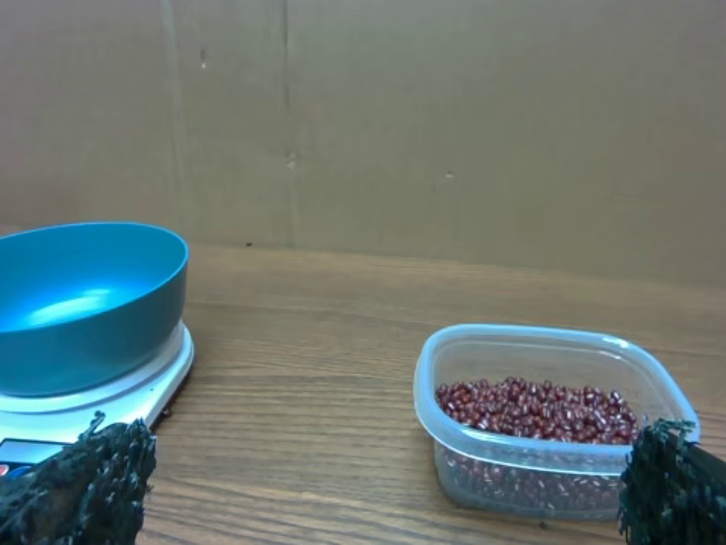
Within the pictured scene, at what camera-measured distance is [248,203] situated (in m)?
0.634

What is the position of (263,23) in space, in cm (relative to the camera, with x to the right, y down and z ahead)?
(-10.7, -27.1, 54.0)

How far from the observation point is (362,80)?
1.802 ft

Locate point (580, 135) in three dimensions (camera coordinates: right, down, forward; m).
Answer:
(0.245, -0.154, 0.536)

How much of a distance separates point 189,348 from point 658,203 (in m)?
0.528

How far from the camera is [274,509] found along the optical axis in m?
0.296

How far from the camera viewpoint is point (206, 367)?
0.419 metres

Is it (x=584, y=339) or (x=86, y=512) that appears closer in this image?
(x=86, y=512)

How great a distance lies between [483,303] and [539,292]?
74mm

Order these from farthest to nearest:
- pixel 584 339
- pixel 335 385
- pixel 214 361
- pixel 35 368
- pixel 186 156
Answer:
pixel 186 156, pixel 214 361, pixel 335 385, pixel 584 339, pixel 35 368

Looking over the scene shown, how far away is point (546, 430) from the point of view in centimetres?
30.4

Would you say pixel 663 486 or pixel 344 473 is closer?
pixel 663 486

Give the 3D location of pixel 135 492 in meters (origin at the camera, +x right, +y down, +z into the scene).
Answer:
(-0.042, 0.040, 0.093)

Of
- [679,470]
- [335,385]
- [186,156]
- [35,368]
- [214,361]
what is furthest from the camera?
[186,156]

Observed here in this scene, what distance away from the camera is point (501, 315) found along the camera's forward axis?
503 mm

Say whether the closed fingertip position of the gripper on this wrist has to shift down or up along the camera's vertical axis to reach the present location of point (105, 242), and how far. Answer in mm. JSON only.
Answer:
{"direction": "up", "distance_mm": 59}

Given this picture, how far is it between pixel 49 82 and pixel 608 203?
0.682 meters

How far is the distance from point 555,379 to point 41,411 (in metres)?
0.344

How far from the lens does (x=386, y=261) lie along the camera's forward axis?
62.1 centimetres

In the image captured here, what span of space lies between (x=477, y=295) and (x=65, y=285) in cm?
39.1

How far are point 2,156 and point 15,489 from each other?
74.4cm

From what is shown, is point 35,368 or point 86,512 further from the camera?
point 35,368

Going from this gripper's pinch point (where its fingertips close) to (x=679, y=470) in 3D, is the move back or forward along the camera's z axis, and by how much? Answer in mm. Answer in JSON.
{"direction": "back", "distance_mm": 18}

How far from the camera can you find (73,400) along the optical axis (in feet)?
1.075

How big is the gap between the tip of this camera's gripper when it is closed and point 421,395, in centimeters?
19.3

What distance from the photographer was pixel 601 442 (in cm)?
29.6

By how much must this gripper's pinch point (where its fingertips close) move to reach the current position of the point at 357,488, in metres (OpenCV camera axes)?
(-0.009, 0.101, 0.214)
